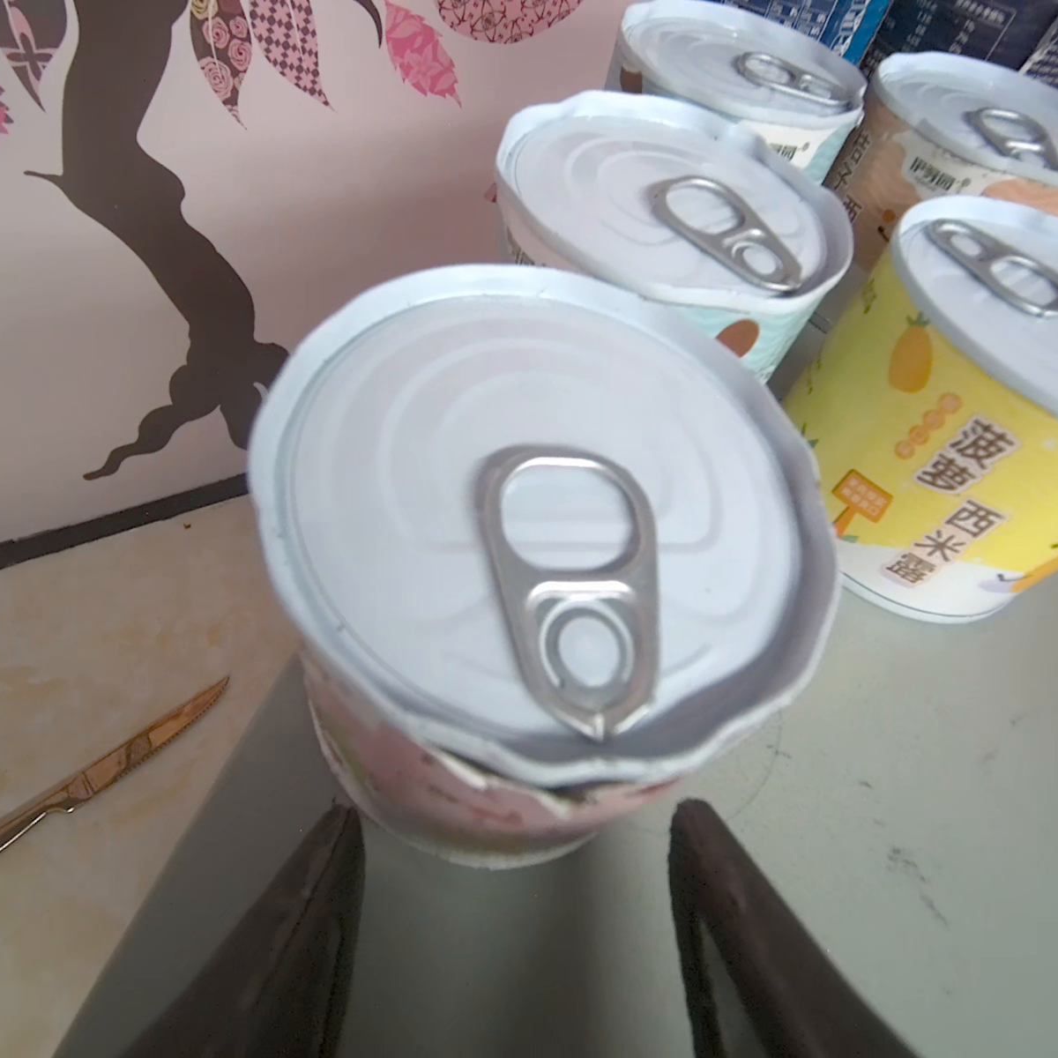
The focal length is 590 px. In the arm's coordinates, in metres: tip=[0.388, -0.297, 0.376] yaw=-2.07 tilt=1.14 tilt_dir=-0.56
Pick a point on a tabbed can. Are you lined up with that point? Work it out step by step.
Tabbed can: pixel (1026, 391)
Where the gripper would land if lowered straight down: (505, 845)
Offset right in the picture ≈ 0.087 m
Offset up in the picture ≈ 0.060 m
Picture right, in the arm's axes = (cos(yaw), sin(yaw)) = (cos(-2.07), sin(-2.07)) = (-0.479, -0.878)
Picture up, in the arm's axes = (-sin(yaw), cos(yaw)) = (0.878, -0.479)
Move = offset right × picture right + offset up × picture up = 0.087 × (-0.479, -0.878) + 0.060 × (0.878, -0.479) = (0.011, -0.105) m
New position = tip + move = (0.388, -0.297) + (0.011, -0.105) = (0.399, -0.402) m
Distance to move = √(0.011² + (-0.105)²) = 0.106 m
Lined up (within 0.02 m)? 0.106 ≥ 0.02, so no
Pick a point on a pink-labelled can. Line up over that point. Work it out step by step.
Pink-labelled can: pixel (550, 545)
Where the gripper would land if lowered straight down: (505, 845)
Offset right in the picture ≈ 0.000 m
Offset up in the picture ≈ 0.021 m
Picture right, in the arm's axes = (cos(yaw), sin(yaw)) = (cos(-2.07), sin(-2.07)) = (-0.479, -0.878)
Picture up, in the arm's axes = (-sin(yaw), cos(yaw)) = (0.878, -0.479)
Move = offset right × picture right + offset up × picture up = 0.000 × (-0.479, -0.878) + 0.021 × (0.878, -0.479) = (0.018, -0.010) m
New position = tip + move = (0.388, -0.297) + (0.018, -0.010) = (0.406, -0.307) m
Distance to move = √(0.018² + (-0.010)²) = 0.021 m
Lined up before moving (within 0.02 m)? 0.021 ≥ 0.02, so no
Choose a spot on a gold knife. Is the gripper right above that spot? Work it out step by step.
Gold knife: pixel (69, 795)
Where the gripper would land if lowered straight down: (505, 845)
Offset right in the picture ≈ -0.247 m
Offset up in the picture ≈ 0.086 m
Picture right, in the arm's axes = (cos(yaw), sin(yaw)) = (cos(-2.07), sin(-2.07)) = (-0.479, -0.878)
Picture up, in the arm's axes = (-sin(yaw), cos(yaw)) = (0.878, -0.479)
Move = offset right × picture right + offset up × picture up = -0.247 × (-0.479, -0.878) + 0.086 × (0.878, -0.479) = (0.194, 0.176) m
New position = tip + move = (0.388, -0.297) + (0.194, 0.176) = (0.582, -0.121) m
Distance to move = √(0.194² + 0.176²) = 0.262 m
Lined up (within 0.02 m)? 0.262 ≥ 0.02, so no
